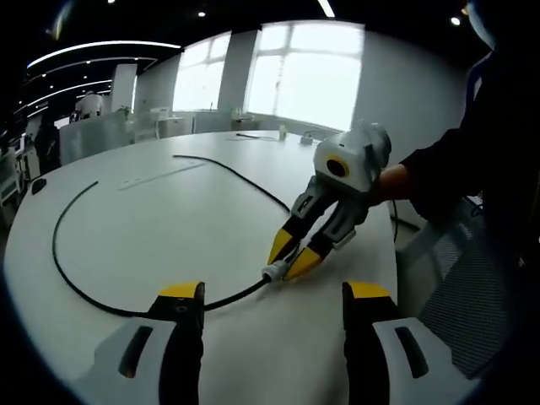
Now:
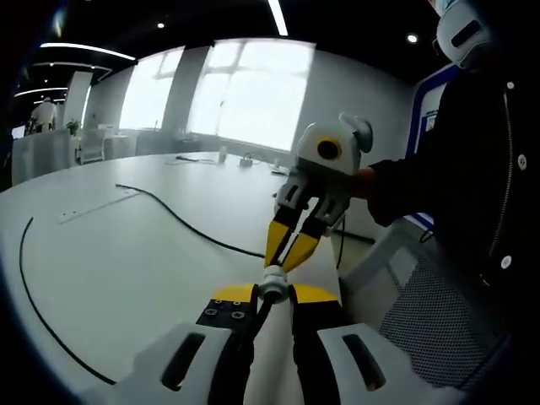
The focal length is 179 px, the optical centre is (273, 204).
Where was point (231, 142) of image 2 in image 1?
[290, 121]
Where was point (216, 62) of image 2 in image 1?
[266, 44]
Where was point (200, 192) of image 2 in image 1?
[265, 164]
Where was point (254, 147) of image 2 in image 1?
[313, 126]
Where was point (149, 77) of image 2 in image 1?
[199, 62]
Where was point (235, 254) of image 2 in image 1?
hidden
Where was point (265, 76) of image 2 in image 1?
[318, 57]
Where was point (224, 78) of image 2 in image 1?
[276, 60]
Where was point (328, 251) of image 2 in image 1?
[387, 225]
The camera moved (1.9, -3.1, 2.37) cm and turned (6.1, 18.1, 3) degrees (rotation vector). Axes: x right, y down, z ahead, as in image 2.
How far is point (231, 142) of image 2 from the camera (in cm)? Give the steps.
Same point in image 1: (290, 121)
Lens distortion: too large to triangulate
Estimated depth ≈ 245.4 cm
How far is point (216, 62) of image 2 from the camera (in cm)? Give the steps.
Same point in image 1: (266, 44)
Lens distortion: too large to triangulate
Estimated depth ≈ 216.0 cm
